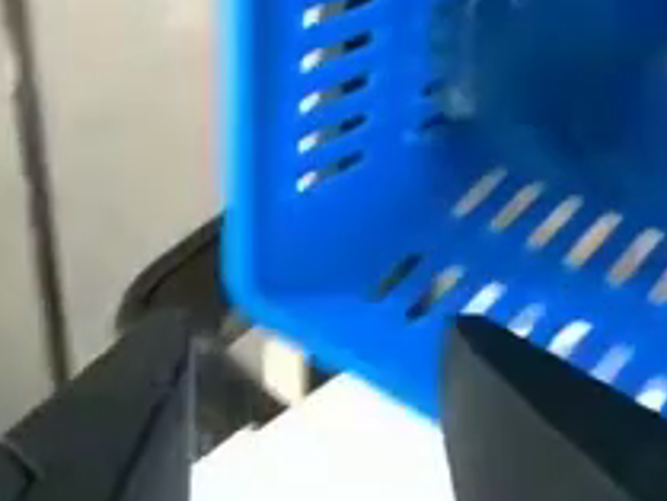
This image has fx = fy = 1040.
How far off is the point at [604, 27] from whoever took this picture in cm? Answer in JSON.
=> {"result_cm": 16.0}
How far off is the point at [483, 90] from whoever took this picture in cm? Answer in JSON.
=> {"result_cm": 17.1}
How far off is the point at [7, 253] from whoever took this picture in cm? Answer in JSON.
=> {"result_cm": 219.6}
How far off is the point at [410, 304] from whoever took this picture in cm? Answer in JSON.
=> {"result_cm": 15.8}
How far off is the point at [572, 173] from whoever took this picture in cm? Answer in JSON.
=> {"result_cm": 17.3}
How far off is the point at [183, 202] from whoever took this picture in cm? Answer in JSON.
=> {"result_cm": 171.2}
